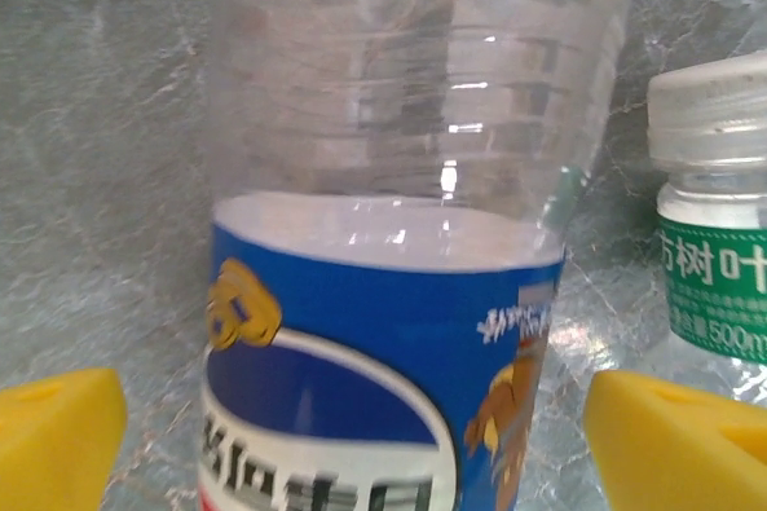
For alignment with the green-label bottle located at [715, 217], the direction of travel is right.
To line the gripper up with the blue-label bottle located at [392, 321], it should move 0.005 metres right and 0.027 metres up.
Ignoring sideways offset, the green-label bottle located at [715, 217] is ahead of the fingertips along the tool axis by 0.018 metres.
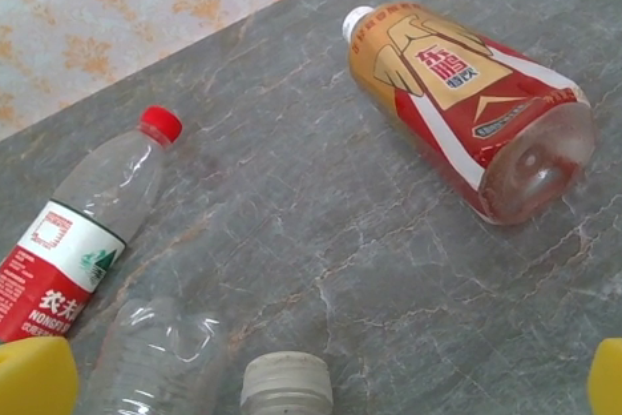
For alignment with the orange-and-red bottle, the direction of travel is right.
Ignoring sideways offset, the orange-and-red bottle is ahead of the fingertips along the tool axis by 0.160 metres.
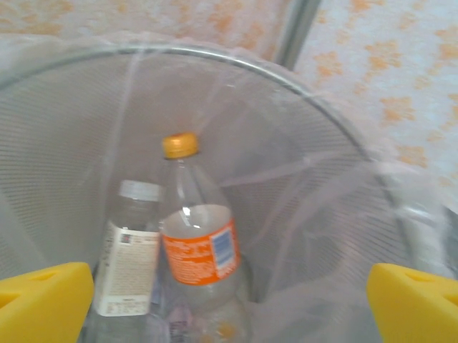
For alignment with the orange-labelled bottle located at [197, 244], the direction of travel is left.
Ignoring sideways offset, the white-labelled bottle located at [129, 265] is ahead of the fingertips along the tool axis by 0.126 metres.
